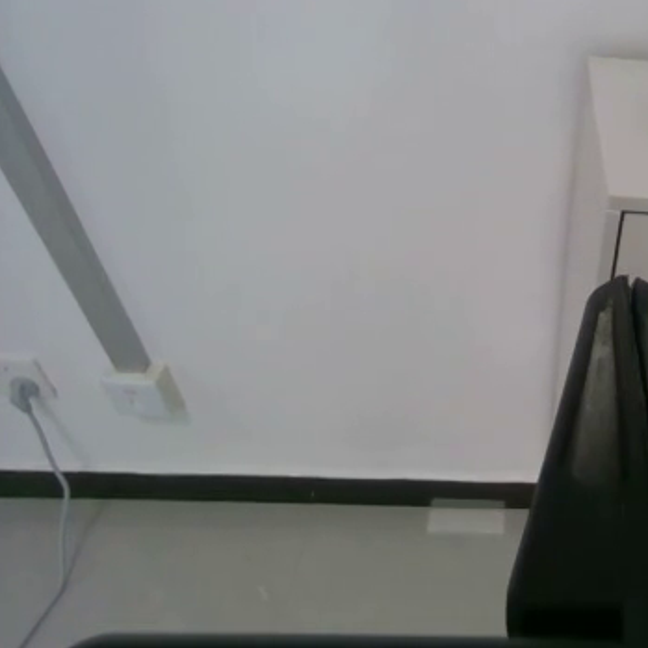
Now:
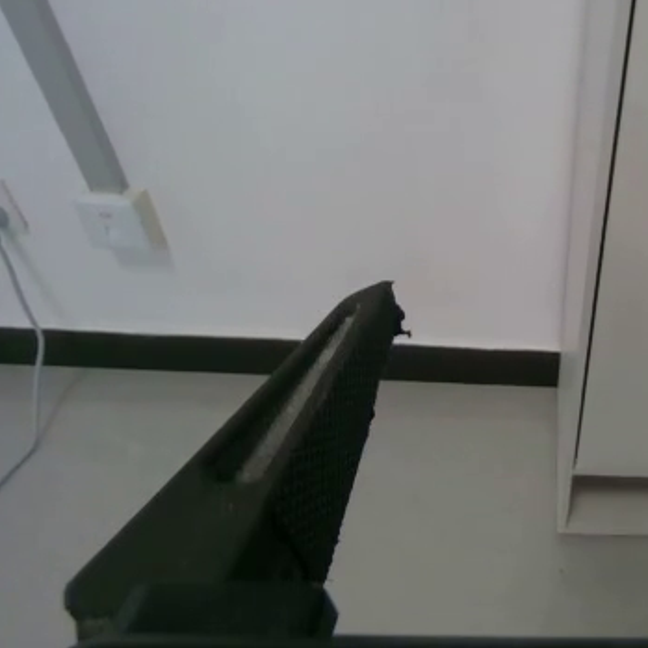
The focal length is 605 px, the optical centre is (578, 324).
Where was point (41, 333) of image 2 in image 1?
[63, 476]
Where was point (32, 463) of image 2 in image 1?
[62, 603]
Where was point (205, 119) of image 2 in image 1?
[221, 315]
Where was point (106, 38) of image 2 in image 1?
[134, 257]
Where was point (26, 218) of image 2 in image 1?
[55, 386]
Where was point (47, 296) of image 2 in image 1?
[71, 443]
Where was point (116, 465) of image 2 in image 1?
[139, 602]
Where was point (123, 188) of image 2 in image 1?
[146, 366]
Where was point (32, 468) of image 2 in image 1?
[62, 609]
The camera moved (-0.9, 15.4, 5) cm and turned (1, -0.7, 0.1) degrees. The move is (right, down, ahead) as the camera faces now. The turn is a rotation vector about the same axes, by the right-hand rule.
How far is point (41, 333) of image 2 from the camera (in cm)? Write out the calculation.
Same point in image 1: (63, 476)
Lens distortion: too large to triangulate
Depth by eye ≈ 54.8 cm
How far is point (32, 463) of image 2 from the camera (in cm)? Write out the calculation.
Same point in image 1: (62, 603)
Lens distortion: too large to triangulate
Depth by eye ≈ 51.2 cm
